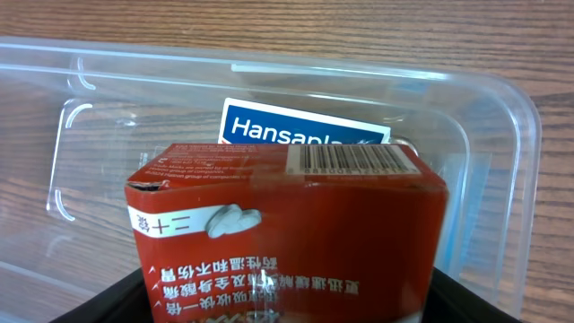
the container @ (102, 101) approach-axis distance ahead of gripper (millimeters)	173
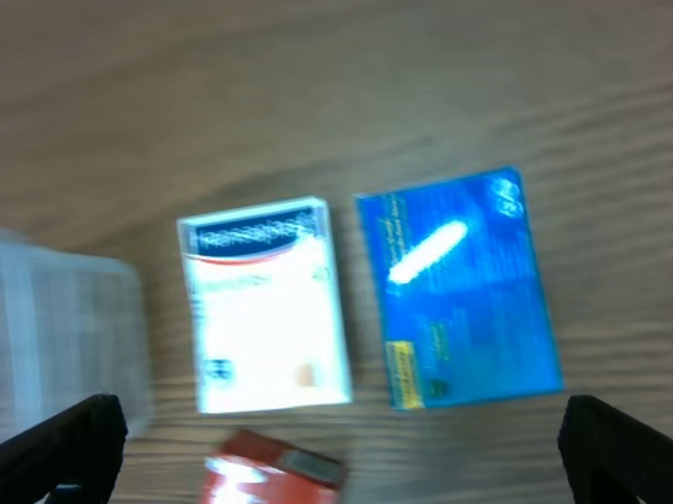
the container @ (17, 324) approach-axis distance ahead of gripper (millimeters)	101
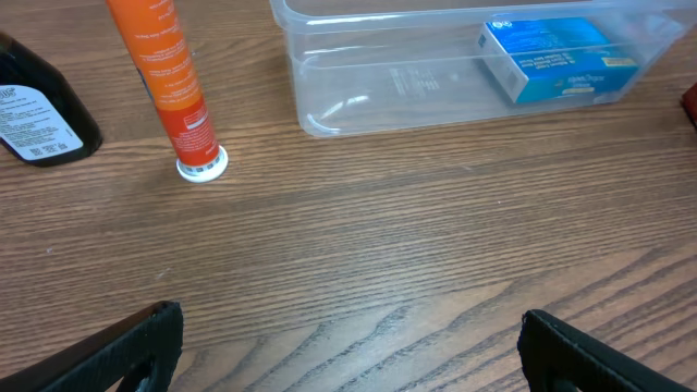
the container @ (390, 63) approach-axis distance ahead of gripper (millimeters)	164
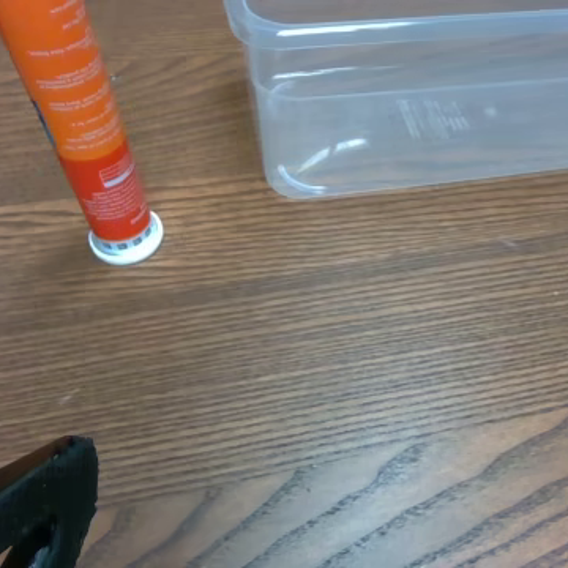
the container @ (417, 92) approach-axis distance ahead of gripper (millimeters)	167
